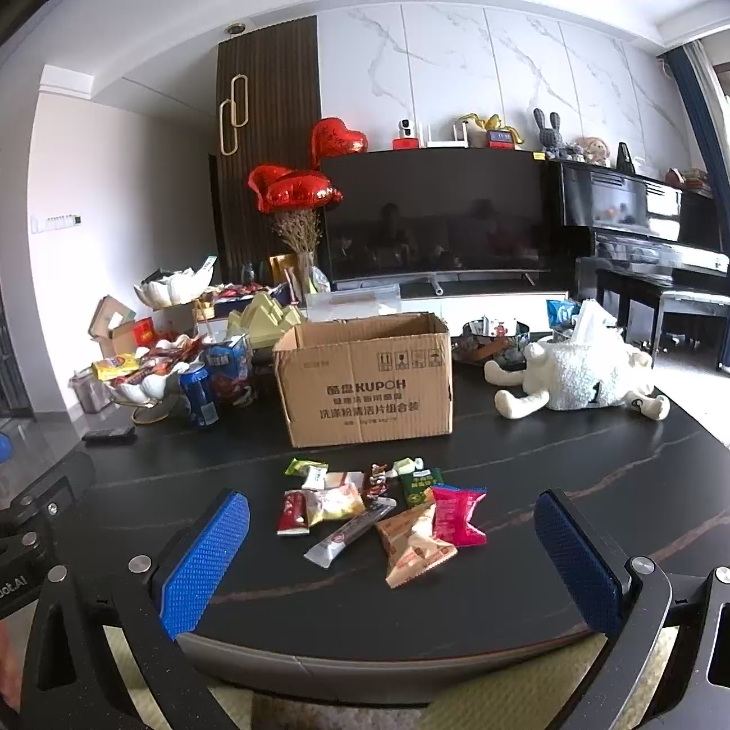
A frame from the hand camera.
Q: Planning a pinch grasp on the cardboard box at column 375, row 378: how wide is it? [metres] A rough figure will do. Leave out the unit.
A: 0.23
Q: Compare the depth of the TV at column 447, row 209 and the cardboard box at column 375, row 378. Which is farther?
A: TV
